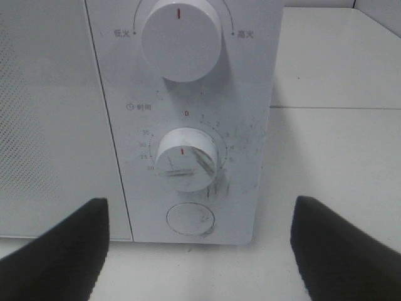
**State the gripper-frame displacement from the fingertips to the round button at (189, 219).**
About 0.006 metres left, 0.067 metres down and 0.094 metres forward.

**Relative to the gripper, how far over to the left or right is the timer dial at (186, 160)?**
0.007 metres left, roughly.

